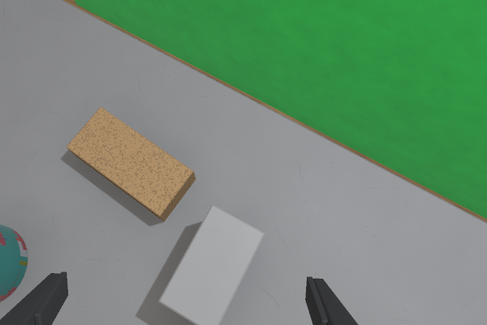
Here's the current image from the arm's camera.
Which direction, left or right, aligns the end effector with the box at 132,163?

Should be left.

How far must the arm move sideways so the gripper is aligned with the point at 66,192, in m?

Probably 0.127 meters left.

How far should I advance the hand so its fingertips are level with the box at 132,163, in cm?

Around 22.3 centimeters to go.

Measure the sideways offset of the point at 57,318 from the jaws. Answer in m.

Just about 0.121 meters left.

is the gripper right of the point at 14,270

yes

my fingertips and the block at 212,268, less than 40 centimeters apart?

yes

